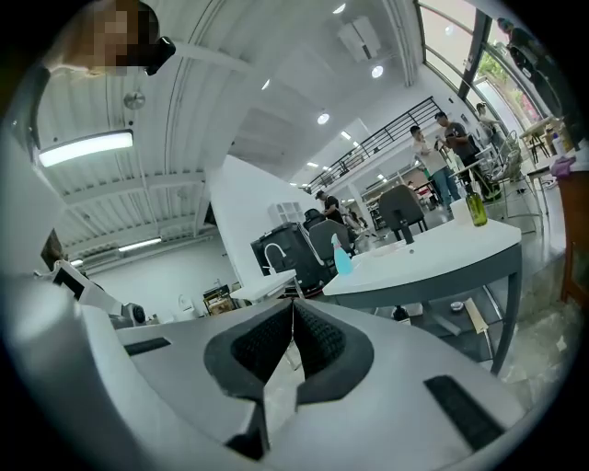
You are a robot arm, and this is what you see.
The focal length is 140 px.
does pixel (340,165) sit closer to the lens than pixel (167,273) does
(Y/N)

N

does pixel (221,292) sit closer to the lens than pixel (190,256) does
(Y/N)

Y

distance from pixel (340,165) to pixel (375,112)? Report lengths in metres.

2.88 m

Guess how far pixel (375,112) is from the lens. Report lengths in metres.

4.30 m

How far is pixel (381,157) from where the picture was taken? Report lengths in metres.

4.71 m

